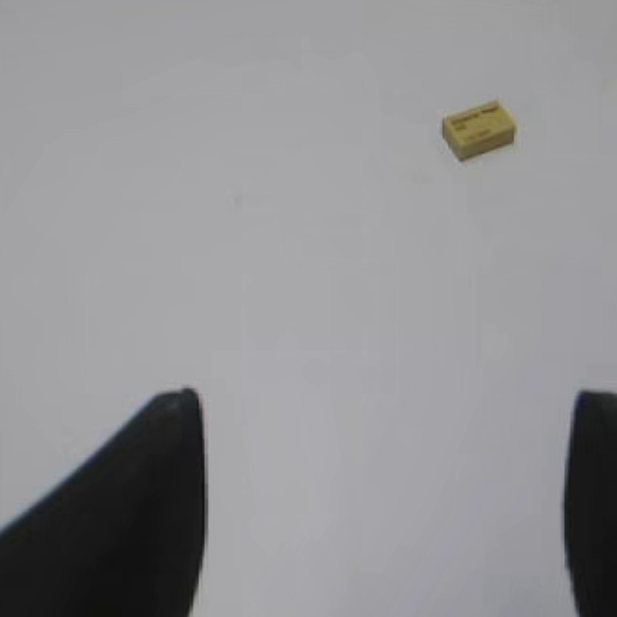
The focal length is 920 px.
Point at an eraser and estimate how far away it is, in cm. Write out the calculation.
Position in the image: (481, 130)
Opposite edges: (447, 141), (513, 119)
Size in the image = √((513 - 447)² + (141 - 119)²) = 70 px
True size ≈ 3.5 cm
Depth = focal length · true size / size in the image = 920 · 3.5 / 70 = 46.0 cm
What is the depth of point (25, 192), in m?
0.448
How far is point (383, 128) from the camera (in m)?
0.471
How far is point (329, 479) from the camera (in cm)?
35.4
